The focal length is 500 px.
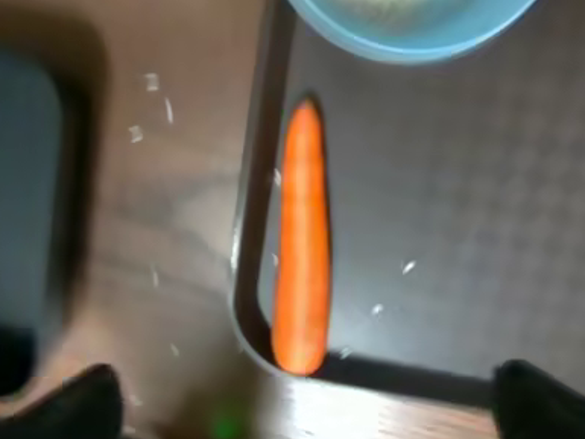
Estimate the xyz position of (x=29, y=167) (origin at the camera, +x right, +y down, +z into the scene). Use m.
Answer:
(-0.142, -0.028, 0.270)

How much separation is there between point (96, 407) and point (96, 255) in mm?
214

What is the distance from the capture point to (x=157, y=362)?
30.1cm

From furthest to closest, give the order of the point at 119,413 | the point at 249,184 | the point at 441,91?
the point at 249,184
the point at 441,91
the point at 119,413

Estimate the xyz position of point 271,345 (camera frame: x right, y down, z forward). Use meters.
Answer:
(-0.012, 0.072, 0.282)

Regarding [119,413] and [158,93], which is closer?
[119,413]

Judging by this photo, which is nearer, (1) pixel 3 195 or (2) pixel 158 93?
(2) pixel 158 93

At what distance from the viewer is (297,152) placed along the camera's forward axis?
247mm

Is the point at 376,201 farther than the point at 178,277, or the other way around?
the point at 178,277

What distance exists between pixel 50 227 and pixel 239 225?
0.094 m

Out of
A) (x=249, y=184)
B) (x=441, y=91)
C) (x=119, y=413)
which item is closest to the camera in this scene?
(x=119, y=413)

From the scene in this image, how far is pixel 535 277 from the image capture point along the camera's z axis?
258 mm

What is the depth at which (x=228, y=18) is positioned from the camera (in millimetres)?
240

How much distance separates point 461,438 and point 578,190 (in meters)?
0.159

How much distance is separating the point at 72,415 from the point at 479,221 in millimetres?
221

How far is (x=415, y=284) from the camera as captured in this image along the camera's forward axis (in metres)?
0.266

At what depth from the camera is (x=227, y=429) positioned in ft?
1.011

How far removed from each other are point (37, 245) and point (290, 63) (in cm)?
17.6

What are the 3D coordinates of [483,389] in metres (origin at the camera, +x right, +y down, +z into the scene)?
(0.109, 0.096, 0.276)

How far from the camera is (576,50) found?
0.227 m

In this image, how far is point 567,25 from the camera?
22.4 cm

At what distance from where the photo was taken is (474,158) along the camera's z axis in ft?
0.803

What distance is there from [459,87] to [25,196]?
0.238 m
